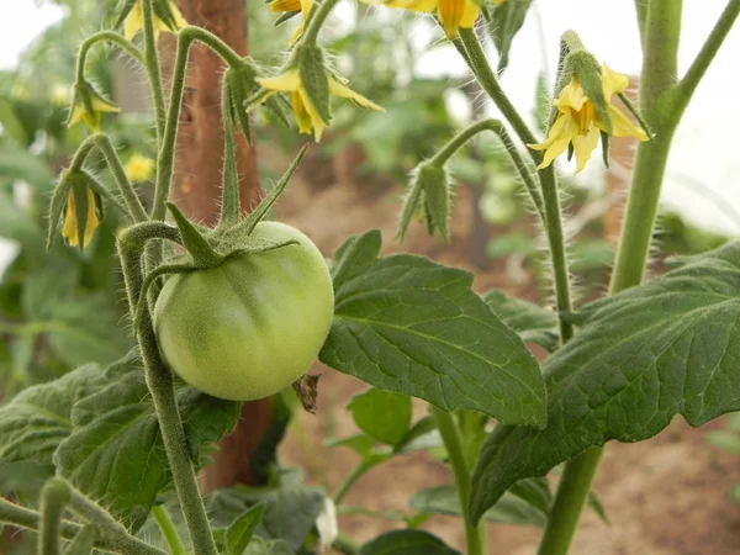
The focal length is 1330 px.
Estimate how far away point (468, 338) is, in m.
0.369
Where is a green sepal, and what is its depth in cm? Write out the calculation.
Location: (265, 201)
Opposite edges: (227, 239), (307, 144)
Size in the image = sqrt((307 - 227)^2 + (239 - 144)^2) = 124 px
True size ≈ 3.1 cm
Depth = focal length * true size / size in the image = 1330 * 3.1 / 124 = 33.2 cm
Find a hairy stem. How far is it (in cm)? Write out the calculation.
Location: (544, 174)
Opposite edges: (465, 28), (571, 334)
Size in the image = sqrt((571 - 465)^2 + (334 - 28)^2) = 324 px
True size ≈ 9.4 cm
Depth = focal length * true size / size in the image = 1330 * 9.4 / 324 = 38.6 cm
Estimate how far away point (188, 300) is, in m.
0.332
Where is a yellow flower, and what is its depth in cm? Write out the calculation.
Location: (307, 102)
Opposite edges: (257, 82), (382, 110)
Size in the image = sqrt((382 - 257)^2 + (110 - 82)^2) = 128 px
True size ≈ 3.3 cm
Depth = focal length * true size / size in the image = 1330 * 3.3 / 128 = 34.3 cm
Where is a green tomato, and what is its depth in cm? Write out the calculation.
Location: (248, 318)
Opposite edges: (170, 366), (327, 268)
Size in the image = sqrt((327 - 170)^2 + (366 - 268)^2) = 185 px
True size ≈ 4.7 cm
Depth = focal length * true size / size in the image = 1330 * 4.7 / 185 = 33.8 cm
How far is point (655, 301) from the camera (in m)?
0.383
